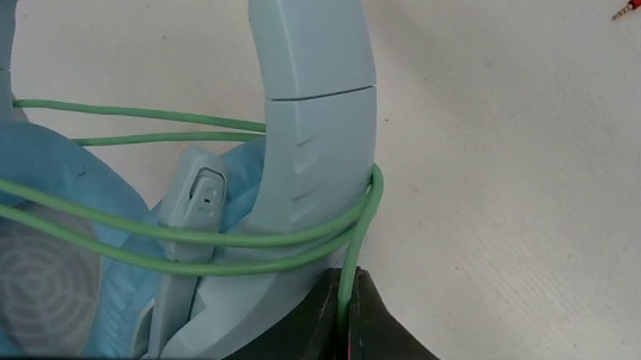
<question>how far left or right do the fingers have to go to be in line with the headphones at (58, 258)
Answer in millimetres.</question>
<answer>left by 105 millimetres</answer>
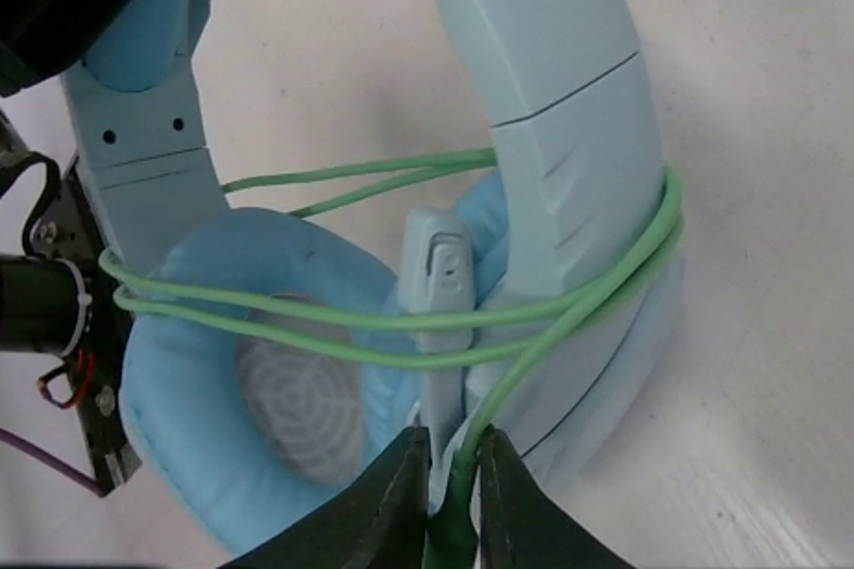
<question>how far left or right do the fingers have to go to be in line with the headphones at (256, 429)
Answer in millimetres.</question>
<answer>left by 58 millimetres</answer>
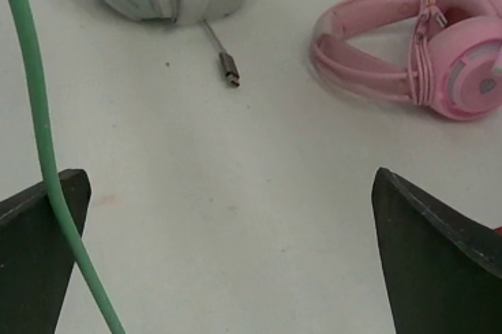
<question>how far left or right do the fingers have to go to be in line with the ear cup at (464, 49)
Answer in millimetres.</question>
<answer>right by 198 millimetres</answer>
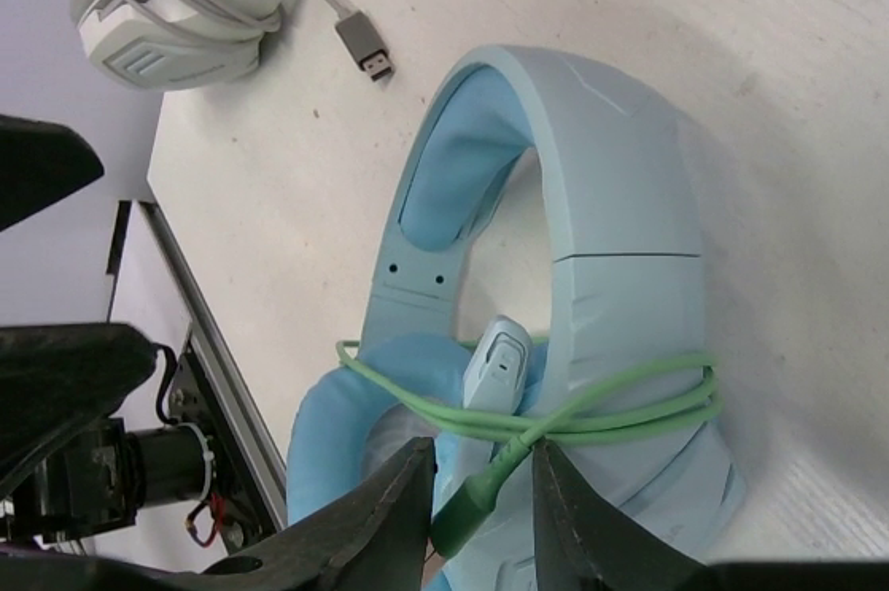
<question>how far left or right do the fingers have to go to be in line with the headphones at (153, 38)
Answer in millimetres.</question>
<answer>left by 206 millimetres</answer>
